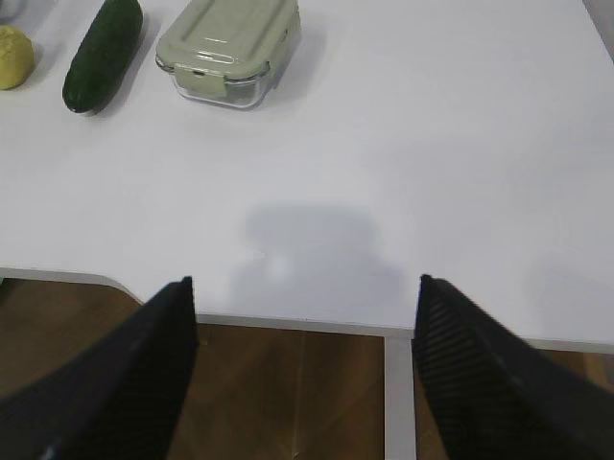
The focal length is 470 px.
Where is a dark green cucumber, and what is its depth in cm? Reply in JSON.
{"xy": [101, 61], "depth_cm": 43.6}
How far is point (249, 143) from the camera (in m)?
0.42
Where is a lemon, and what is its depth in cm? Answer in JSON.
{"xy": [15, 45], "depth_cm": 44.9}
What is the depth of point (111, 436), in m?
0.07
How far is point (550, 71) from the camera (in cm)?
47.0
